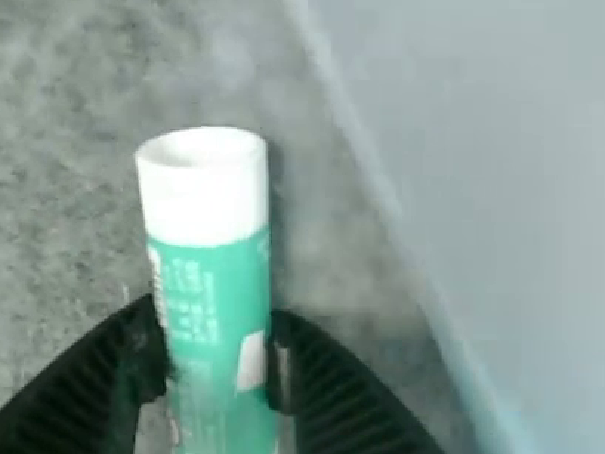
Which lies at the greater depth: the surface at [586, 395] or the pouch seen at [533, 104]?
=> the surface at [586, 395]
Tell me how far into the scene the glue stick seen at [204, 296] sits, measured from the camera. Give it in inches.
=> 4.1 inches
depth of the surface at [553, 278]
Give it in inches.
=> 5.2 inches
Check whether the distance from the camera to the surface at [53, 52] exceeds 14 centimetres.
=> nope
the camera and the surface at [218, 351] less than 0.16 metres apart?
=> yep
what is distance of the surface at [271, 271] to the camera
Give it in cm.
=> 12.5 centimetres
